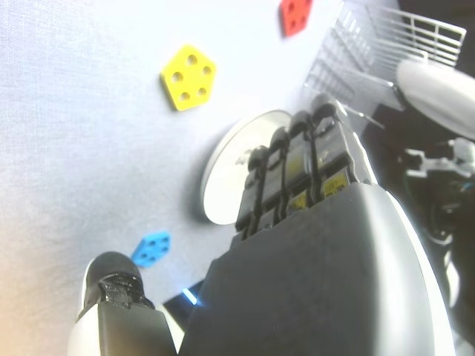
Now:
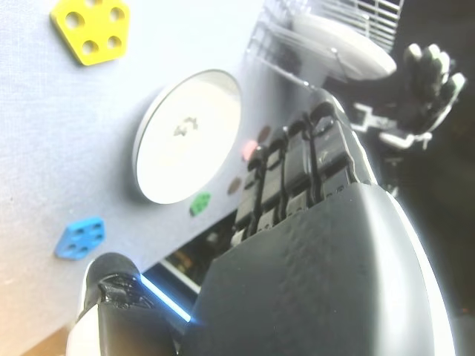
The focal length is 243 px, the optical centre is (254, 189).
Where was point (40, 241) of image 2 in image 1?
[122, 248]
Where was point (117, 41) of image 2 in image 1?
[203, 91]
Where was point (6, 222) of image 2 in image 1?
[102, 230]
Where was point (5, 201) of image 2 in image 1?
[105, 213]
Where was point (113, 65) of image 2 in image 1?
[198, 109]
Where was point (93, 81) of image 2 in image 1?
[182, 121]
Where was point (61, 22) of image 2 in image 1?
[167, 80]
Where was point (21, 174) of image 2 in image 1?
[120, 193]
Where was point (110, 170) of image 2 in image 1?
[182, 192]
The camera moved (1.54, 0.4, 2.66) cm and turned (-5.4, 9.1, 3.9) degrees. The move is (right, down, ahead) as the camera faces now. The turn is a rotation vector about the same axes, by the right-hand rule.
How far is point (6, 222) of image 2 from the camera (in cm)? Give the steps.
In image 1: (102, 230)
Lens distortion: too large to triangulate
Depth by eye ≈ 19.1 cm
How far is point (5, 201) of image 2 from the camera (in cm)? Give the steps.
In image 1: (105, 213)
Lens distortion: too large to triangulate
Depth by eye ≈ 18.3 cm
